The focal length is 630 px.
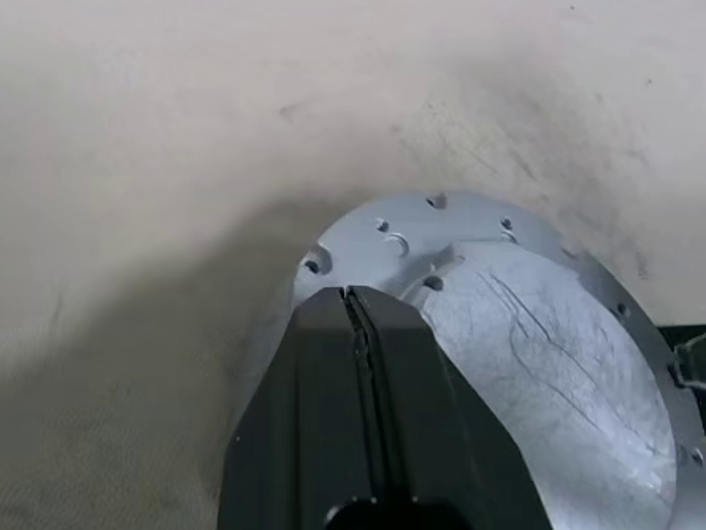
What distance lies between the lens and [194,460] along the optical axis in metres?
0.113

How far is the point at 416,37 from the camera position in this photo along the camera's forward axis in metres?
0.214

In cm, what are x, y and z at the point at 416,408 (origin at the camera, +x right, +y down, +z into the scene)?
(0.6, 1.5, 6.6)

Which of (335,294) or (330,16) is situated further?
(330,16)

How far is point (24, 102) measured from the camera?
128 millimetres

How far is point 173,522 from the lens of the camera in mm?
106

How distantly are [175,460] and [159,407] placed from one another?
1.1 cm

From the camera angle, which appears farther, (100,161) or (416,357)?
(100,161)

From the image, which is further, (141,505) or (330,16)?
(330,16)

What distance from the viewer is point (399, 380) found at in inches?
2.71

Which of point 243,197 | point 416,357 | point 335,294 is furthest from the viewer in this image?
point 243,197

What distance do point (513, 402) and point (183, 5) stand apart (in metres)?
0.135

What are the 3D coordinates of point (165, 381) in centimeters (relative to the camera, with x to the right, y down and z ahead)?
(-3.7, 2.3, 11.7)

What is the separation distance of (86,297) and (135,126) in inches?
1.80

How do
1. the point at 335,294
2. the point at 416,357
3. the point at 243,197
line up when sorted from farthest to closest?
1. the point at 243,197
2. the point at 335,294
3. the point at 416,357

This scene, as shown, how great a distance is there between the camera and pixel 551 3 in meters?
0.275

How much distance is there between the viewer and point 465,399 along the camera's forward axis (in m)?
0.070

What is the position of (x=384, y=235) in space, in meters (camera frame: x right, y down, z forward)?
(0.006, -0.006, 0.121)

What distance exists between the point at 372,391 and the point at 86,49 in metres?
0.119

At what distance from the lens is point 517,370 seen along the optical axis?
110mm

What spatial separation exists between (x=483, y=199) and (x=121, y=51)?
0.095 metres

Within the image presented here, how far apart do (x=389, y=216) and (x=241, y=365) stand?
0.139 feet

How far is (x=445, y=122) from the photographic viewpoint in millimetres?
199
